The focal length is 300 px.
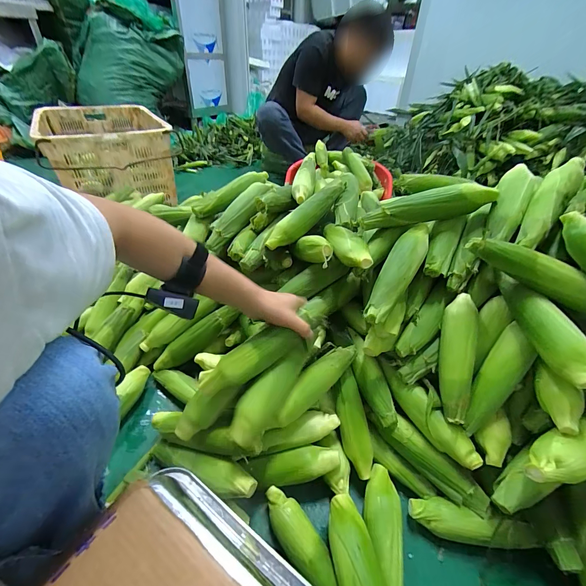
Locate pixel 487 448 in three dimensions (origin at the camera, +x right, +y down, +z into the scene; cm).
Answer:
(31.7, 25.3, 48.9)

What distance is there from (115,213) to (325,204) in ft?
1.410

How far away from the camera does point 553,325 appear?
426 millimetres

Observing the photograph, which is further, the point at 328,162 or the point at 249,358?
the point at 328,162

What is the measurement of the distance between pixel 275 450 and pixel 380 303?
0.313m

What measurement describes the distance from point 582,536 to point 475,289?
392 mm

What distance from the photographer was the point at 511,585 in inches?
18.00

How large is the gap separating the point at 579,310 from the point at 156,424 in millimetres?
744

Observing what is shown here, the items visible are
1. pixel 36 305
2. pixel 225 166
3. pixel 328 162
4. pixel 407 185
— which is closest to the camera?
pixel 36 305

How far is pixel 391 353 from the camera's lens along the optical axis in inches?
23.54

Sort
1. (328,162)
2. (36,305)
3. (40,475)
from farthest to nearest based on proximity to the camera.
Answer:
(328,162) > (40,475) > (36,305)

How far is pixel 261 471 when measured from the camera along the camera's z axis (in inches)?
20.20

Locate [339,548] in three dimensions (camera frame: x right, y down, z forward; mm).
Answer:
(67, 362, 425)

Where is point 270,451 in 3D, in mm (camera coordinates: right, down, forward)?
(-40, 276, 522)

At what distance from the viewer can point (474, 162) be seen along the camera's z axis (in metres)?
1.502

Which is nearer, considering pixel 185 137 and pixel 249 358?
pixel 249 358

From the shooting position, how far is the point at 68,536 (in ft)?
0.964

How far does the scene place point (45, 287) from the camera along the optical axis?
20.0 cm

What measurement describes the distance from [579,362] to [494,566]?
0.356 m

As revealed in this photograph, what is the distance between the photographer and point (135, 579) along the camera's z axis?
23.6cm

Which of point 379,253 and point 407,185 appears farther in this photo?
point 407,185

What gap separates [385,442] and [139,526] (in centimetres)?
43.3

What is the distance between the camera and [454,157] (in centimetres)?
151.4
